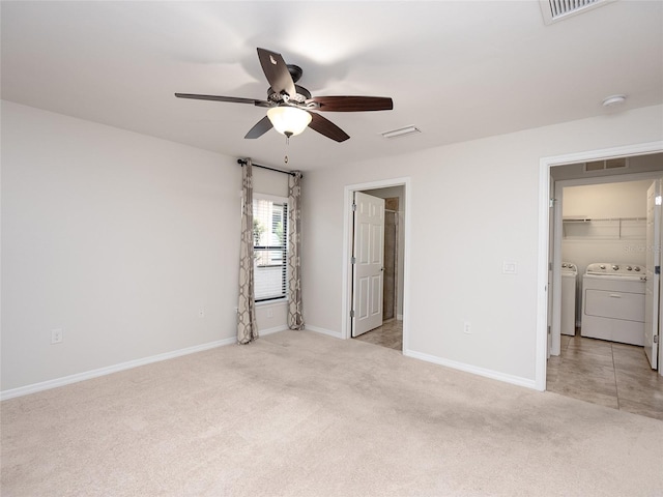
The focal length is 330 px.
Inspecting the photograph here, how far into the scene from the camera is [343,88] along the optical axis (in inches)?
95.5

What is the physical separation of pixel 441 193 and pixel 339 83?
194cm

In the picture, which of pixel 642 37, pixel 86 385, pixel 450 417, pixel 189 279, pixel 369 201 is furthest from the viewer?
pixel 369 201

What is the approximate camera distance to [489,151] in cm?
341

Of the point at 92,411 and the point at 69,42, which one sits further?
the point at 92,411

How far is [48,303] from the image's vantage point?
2.97m

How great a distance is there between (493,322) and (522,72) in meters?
2.32

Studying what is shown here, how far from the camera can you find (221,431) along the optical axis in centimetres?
230

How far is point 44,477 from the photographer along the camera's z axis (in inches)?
72.2

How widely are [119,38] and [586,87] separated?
3054mm

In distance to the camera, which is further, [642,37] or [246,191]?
[246,191]

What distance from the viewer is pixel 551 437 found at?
228 centimetres

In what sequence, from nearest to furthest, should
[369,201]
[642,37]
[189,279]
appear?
1. [642,37]
2. [189,279]
3. [369,201]

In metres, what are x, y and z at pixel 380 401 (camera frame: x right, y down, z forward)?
(0.42, 1.29, 2.79)

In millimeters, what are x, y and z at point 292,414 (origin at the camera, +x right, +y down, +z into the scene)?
(-301, 1288, 2545)

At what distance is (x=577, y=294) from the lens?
213 inches

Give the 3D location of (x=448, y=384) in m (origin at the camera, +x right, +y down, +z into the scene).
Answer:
(1.12, 1.31, 3.17)

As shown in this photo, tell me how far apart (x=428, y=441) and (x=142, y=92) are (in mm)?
3294

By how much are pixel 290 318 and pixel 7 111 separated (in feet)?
12.6

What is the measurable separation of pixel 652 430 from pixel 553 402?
604mm

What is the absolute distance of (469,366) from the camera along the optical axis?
3.53 metres

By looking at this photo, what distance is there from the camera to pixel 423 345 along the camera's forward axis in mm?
3887

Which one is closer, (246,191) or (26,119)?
(26,119)
